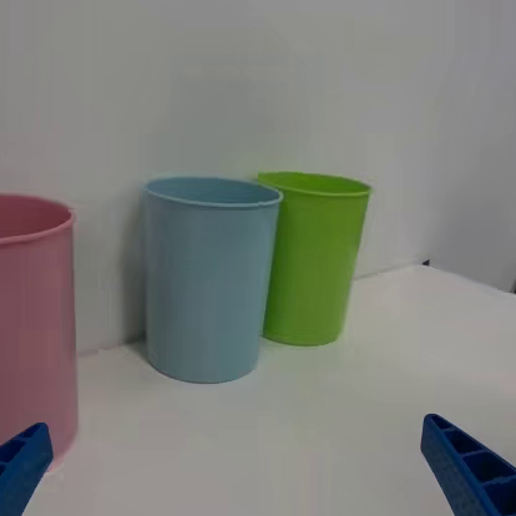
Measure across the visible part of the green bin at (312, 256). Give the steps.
Actual span ≈ 25.8 cm
Edge pixels: (314, 173), (314, 345)
Apparent span = 345 - 173 = 172 px
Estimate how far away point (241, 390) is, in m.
0.586
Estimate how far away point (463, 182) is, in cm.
108.1
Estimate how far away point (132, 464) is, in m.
0.459
